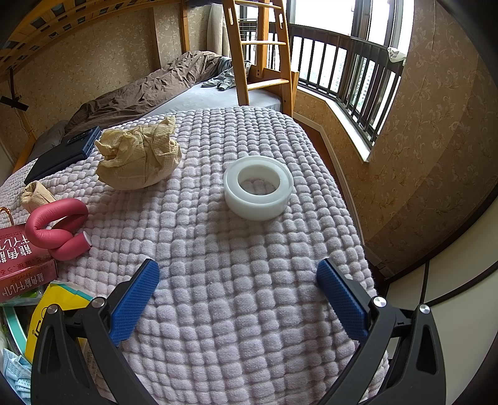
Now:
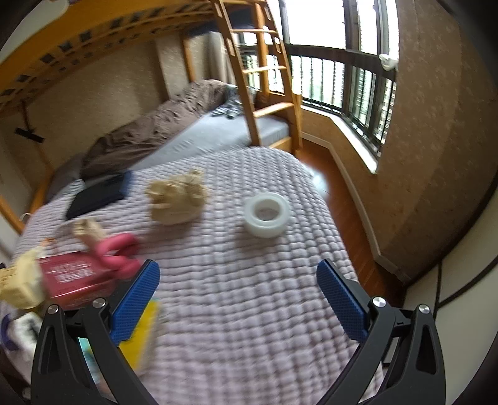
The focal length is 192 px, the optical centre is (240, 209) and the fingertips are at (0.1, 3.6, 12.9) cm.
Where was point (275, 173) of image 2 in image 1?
[270, 136]
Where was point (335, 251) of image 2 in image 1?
[348, 249]
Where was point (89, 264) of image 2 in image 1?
[28, 239]
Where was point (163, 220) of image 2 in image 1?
[115, 183]
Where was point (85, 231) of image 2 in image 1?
[31, 197]
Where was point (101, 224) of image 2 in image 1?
[54, 189]
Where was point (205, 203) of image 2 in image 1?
[174, 167]
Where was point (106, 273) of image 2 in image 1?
[44, 254]
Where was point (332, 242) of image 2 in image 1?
[345, 234]
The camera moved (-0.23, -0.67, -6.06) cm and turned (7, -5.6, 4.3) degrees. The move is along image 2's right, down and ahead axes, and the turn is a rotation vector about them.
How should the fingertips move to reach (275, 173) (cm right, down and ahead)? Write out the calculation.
Match in image 1: (270, 136)
Lens distortion: too large to triangulate
Estimated depth ≈ 25.1 cm
Right of the camera ≈ 4.8 cm
Down from the camera ≈ -4.8 cm
Offset = (right, down, depth) − fingertips = (4.8, -4.8, 25.1) − (0.1, 3.6, 12.9) = (4.7, -8.4, 12.2) cm
Would closing now pinch that exact spot? no
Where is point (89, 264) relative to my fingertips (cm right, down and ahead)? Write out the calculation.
Match in image 1: (28, 239)
Lens distortion: too large to triangulate
Estimated depth ≈ 16.2 cm
Right of the camera ≈ -17.1 cm
Down from the camera ≈ 6.2 cm
Offset = (right, down, depth) − fingertips = (-17.1, 6.2, 16.2) − (0.1, 3.6, 12.9) = (-17.2, 2.6, 3.3) cm
Would closing now pinch that exact spot? no
